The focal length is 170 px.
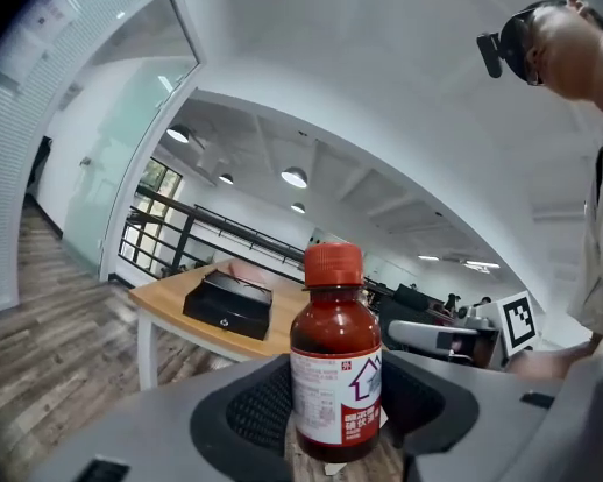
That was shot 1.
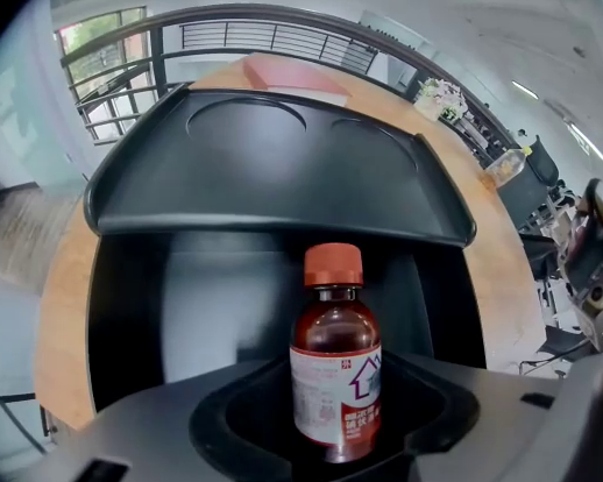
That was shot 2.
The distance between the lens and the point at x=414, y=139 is 0.5 feet.
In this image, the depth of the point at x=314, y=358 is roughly 0.2 feet.
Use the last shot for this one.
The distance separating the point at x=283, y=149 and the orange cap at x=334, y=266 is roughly 0.3 feet.
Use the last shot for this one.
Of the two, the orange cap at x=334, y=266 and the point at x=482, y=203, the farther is the point at x=482, y=203.
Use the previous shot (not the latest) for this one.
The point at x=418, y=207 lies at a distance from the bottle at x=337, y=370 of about 17.4 feet.
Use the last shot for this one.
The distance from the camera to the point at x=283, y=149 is 0.4 feet.
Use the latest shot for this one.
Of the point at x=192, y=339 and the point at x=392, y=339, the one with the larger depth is the point at x=392, y=339.
